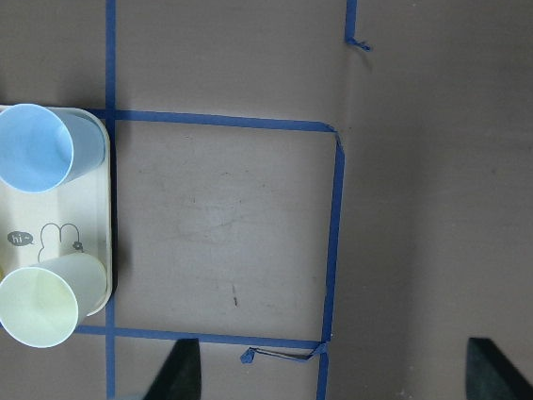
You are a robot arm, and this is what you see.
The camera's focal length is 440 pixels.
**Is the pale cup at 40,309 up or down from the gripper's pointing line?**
down

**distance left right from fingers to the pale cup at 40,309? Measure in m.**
left 0.282m

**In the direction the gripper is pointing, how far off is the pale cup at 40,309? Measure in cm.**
27.2cm

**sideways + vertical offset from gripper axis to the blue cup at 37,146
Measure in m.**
left 0.279m, up 0.069m

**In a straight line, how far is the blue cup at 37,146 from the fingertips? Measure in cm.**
40.1cm

